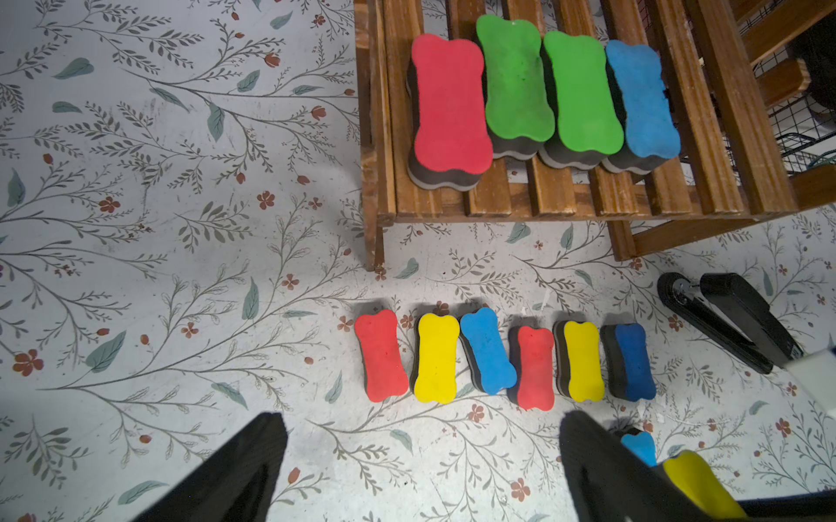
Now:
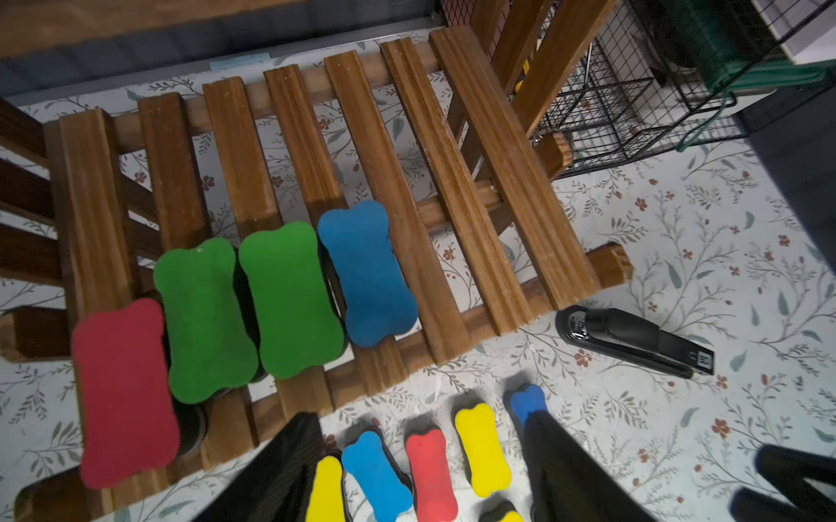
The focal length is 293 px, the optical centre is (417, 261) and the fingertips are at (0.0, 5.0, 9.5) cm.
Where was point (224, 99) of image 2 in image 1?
out of view
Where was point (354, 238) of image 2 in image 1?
[633, 69]
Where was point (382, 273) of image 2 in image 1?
[653, 104]
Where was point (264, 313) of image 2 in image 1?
[563, 93]
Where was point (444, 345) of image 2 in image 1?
[670, 198]
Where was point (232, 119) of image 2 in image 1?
out of view
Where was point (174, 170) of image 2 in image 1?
out of view
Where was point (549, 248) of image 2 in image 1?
[761, 160]
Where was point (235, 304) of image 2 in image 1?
[541, 76]
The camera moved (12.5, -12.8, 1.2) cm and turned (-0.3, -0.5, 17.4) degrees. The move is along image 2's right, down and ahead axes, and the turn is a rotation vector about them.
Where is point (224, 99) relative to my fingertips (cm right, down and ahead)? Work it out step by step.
In image 1: out of view, so can't triangulate
Depth: about 18.6 cm
Right of the camera: about -12.3 cm
Down from the camera: about -9.6 cm
From the fingertips = (right, down, depth) - fingertips = (-12.3, -9.6, 18.6) - (0.0, 5.0, 9.5) = (-12.3, -14.6, 9.1) cm
Between the fingers? no
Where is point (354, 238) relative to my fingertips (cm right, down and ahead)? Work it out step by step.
In image 1: (633, 69)
Lens distortion: small
With the camera's turn undone = (633, 69) rotated by (0.3, 0.5, -17.4) degrees = (569, 9)
Disparity in y = 9 - 238 = -229 px
Pixels from centre = 9 - 261 = -252 px
Depth = (focal length * move down - pixels from centre * move ahead) / disparity = (293 * (-12.8) - (-252) * 1.2) / (-229) = (-3750.4 - (-302.4)) / (-229) = -3448 / (-229) = 15.1 cm
Right of the camera = (x - centre x) * depth / focal length = (354 - 417) * 15.1 / 293 = -3.2 cm
Down from the camera = (y - centre y) * depth / focal length = (238 - 261) * 15.1 / 293 = -1.2 cm
From the fingertips = (right, down, depth) - fingertips = (-3.2, -1.2, 15.1) - (0.0, 5.0, 9.5) = (-3.2, -6.2, 5.6) cm
Between the fingers? no
